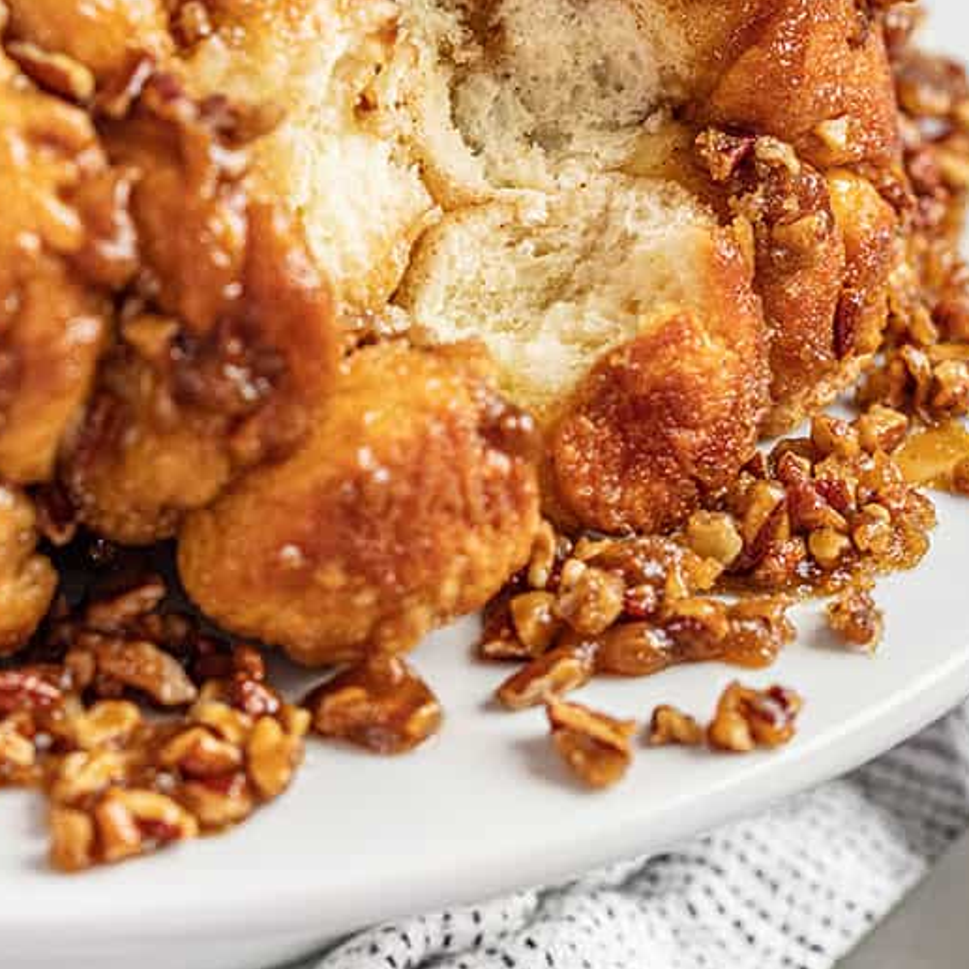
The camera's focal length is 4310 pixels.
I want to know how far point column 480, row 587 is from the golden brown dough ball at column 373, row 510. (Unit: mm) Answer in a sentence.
The distance of point column 480, row 587 from the golden brown dough ball at column 373, row 510 is about 23 millimeters.
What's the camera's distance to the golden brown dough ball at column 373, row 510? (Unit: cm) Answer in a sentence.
The golden brown dough ball at column 373, row 510 has a depth from the camera of 62.3 centimeters.
